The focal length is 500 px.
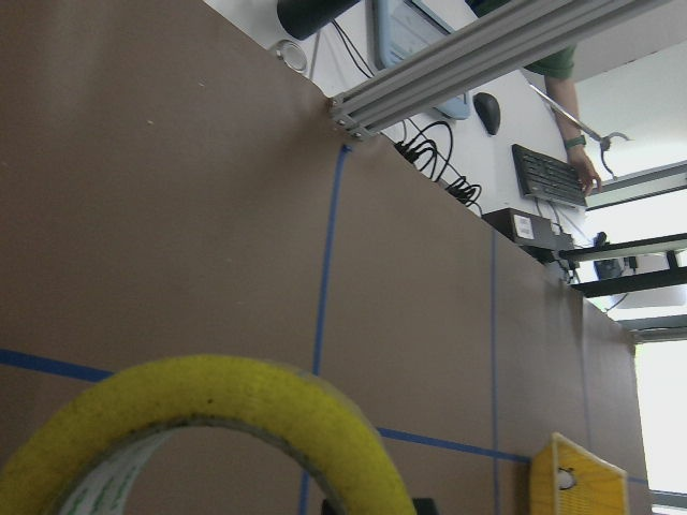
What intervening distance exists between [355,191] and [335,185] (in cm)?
3.9

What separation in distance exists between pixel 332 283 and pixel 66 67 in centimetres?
34.1

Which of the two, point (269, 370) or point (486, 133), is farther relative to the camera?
point (486, 133)

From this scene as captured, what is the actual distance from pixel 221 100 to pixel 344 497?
1.588ft

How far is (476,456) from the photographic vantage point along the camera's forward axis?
2.459 feet

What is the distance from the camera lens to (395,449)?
24.66 inches

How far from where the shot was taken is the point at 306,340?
551 millimetres

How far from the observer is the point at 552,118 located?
5.144ft

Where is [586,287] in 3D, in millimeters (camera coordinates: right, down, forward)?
(611, 69, 1253)

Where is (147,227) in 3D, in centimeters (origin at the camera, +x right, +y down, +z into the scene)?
(-17.3, -2.8, 44.1)

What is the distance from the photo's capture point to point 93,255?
1.327ft

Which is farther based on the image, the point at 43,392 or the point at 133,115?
the point at 133,115

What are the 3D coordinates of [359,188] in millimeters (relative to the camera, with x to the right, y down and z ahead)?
(21, -95, 660)

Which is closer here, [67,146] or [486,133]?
[67,146]

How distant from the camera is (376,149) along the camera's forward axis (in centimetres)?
70.1

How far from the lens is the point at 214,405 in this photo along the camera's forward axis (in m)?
0.110

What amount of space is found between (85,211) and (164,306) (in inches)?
4.02

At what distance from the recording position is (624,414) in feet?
4.087

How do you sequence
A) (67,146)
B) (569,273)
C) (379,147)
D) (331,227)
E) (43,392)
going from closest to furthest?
(43,392) → (67,146) → (331,227) → (379,147) → (569,273)

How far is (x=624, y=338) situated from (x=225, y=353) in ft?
4.107

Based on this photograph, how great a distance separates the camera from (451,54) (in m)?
0.539

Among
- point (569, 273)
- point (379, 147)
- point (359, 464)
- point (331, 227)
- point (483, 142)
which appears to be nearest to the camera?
point (359, 464)

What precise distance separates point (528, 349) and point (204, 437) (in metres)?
0.681
